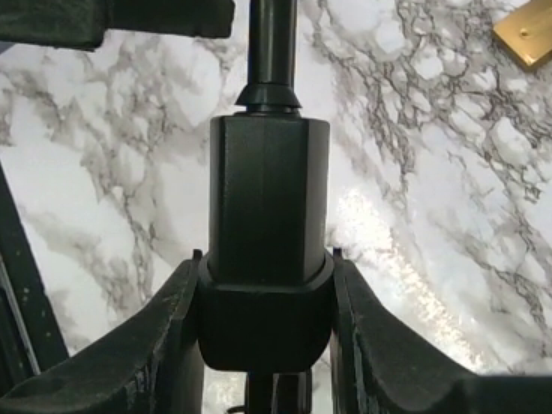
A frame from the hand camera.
What is the direct line distance between point (167, 248) and point (420, 342)?
(a) 776mm (b) 200mm (c) 393mm
-> c
If I'm looking through this camera, how far away is point (167, 248)?
(a) 976mm (b) 109mm (c) 470mm (d) 227mm
-> c
Say which is more distant from the camera: point (381, 191) or point (380, 341).
(a) point (381, 191) (b) point (380, 341)
-> a
How far does point (380, 341) sit from point (147, 18)?
(a) 218mm (b) 73mm (c) 126mm
-> c
Point (420, 342) is how far from the camera?
(a) 181mm (b) 92mm (c) 47mm (d) 24mm
-> b
Between point (48, 231) and point (381, 191), how far is it?
(a) 167mm (b) 284mm
-> b
Compute the depth of point (147, 18) in camera coordinates.
(a) 176mm (b) 548mm (c) 311mm
-> a
Which one is more in the foreground, point (365, 222) or point (48, 231)?
(a) point (365, 222) (b) point (48, 231)
-> a
